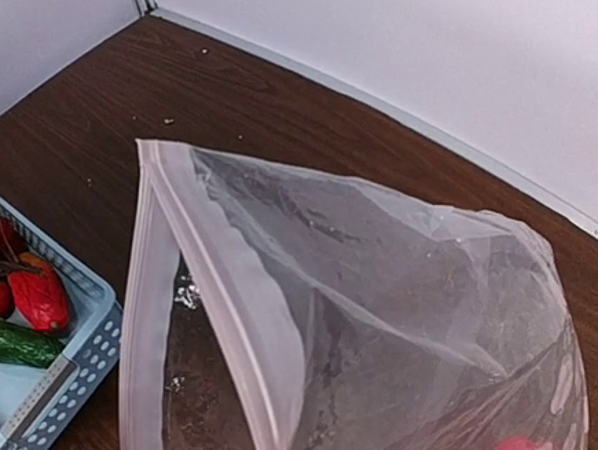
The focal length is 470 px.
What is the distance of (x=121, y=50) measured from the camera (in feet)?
2.241

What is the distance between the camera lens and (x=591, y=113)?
37.2cm

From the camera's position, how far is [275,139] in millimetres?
528

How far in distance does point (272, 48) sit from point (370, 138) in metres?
0.229

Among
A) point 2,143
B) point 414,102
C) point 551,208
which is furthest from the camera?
point 2,143

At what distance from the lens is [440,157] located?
0.494m

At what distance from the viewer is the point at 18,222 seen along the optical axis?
15.72 inches

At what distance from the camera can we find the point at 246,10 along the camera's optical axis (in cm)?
62.4

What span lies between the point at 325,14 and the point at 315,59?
3.05 inches

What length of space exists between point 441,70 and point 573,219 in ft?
0.693

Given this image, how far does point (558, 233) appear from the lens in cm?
42.7

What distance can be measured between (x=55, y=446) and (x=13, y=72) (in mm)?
603

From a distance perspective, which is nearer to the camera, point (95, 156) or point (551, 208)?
point (551, 208)

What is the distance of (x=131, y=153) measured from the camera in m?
0.537

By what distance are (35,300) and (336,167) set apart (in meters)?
0.332

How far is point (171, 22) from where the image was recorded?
716 mm

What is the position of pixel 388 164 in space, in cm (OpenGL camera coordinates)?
(9.6, 6.5, -49.4)

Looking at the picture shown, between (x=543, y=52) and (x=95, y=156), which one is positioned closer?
(x=543, y=52)

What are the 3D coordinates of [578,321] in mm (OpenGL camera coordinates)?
(259, -86, -373)

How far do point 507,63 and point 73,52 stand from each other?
0.694 m

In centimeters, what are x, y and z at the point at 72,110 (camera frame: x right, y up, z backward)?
(-32.5, 16.7, -60.6)

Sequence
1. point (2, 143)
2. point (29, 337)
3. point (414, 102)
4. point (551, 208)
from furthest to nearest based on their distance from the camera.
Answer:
point (2, 143), point (414, 102), point (551, 208), point (29, 337)

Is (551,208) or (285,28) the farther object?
(285,28)
